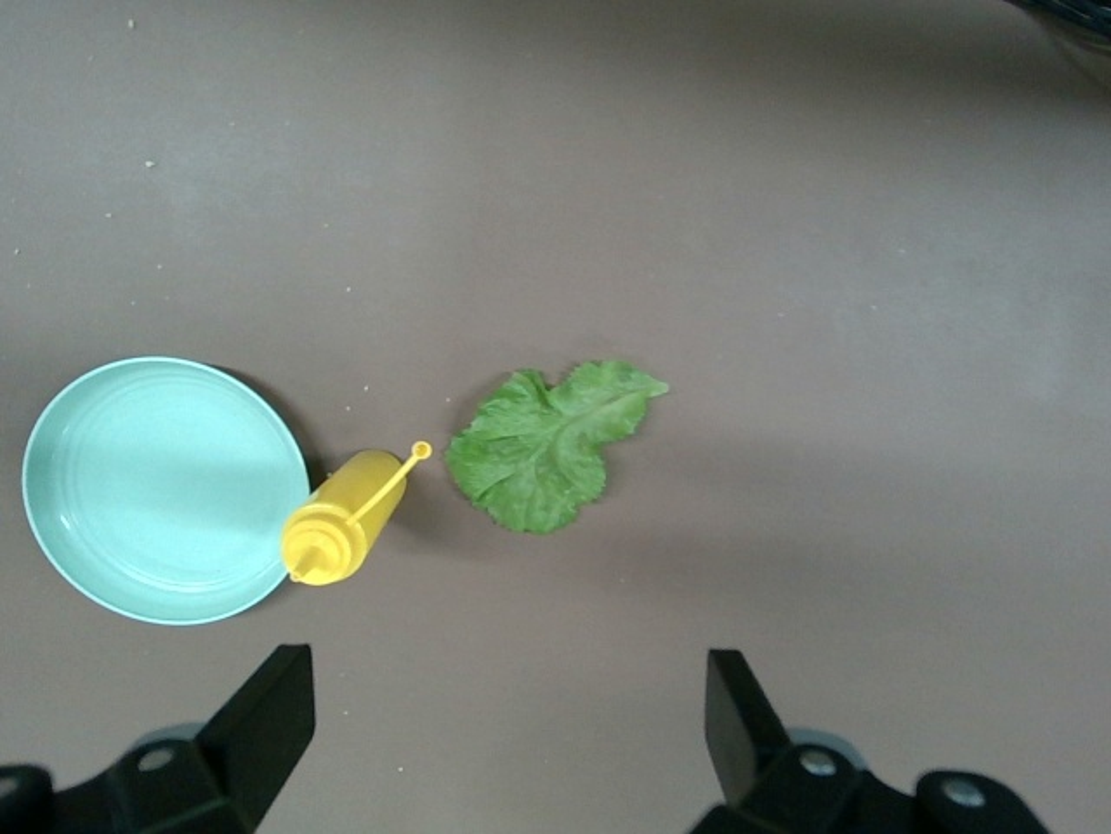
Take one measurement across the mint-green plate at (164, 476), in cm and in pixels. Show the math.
Physical span ≈ 19.7 cm
Edges: (127, 616), (195, 364)
Span in the image = √((195 − 127)² + (616 − 364)²) = 261 px
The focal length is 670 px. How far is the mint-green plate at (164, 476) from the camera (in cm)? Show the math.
Depth = focal length × physical span / span in the image = 670 × 19.7 / 261 = 50.6 cm
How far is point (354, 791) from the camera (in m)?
0.555
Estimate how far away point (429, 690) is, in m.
0.543
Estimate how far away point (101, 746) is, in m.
0.534
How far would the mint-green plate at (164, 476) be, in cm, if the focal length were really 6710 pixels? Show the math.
Depth = focal length × physical span / span in the image = 6710 × 19.7 / 261 = 506.5 cm
